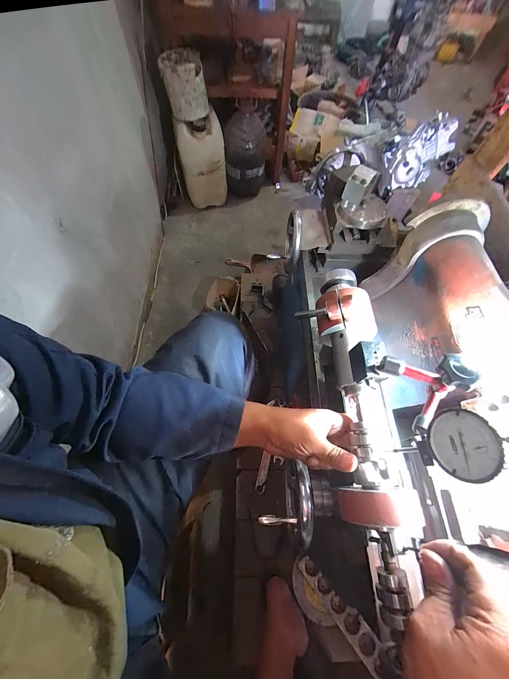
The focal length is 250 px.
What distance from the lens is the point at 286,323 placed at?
1.106 metres

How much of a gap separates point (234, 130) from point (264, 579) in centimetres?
206.1

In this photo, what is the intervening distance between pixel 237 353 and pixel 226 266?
109.7 centimetres

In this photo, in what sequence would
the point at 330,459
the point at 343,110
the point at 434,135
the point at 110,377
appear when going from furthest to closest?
the point at 343,110 → the point at 434,135 → the point at 110,377 → the point at 330,459

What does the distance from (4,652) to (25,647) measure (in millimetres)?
22

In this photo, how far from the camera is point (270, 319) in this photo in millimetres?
1131

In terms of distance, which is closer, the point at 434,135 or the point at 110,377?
the point at 110,377

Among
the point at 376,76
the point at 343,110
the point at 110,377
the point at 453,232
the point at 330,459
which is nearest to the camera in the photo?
the point at 330,459

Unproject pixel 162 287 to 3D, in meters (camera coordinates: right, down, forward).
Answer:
(-0.500, -0.282, 1.361)

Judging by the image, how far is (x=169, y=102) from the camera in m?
1.137

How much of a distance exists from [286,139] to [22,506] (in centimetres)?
227.2

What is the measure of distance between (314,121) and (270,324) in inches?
60.48

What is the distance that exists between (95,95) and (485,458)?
1066 millimetres

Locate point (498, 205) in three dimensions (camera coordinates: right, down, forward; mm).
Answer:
(637, -348, 654)

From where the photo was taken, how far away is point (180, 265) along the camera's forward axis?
1.454m

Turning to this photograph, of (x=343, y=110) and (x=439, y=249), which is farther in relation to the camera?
(x=343, y=110)

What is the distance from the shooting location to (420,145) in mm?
1314

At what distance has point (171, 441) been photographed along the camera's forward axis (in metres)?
0.334

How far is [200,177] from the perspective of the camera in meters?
1.444

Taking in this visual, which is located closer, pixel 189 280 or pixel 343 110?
pixel 189 280

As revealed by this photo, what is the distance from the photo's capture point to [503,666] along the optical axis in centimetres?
16.2

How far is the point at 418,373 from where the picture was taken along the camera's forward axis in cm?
26.8

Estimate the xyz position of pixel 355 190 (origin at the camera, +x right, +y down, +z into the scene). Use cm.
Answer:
(21.3, -31.5, 53.1)
